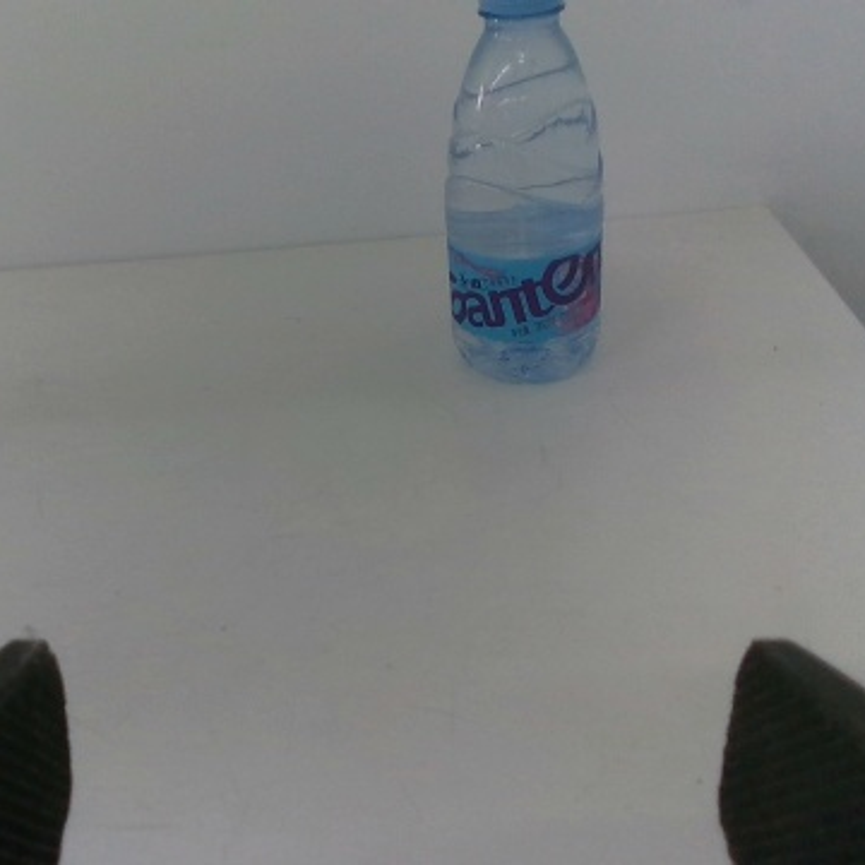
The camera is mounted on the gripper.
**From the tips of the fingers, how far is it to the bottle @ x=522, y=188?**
34.0 centimetres.

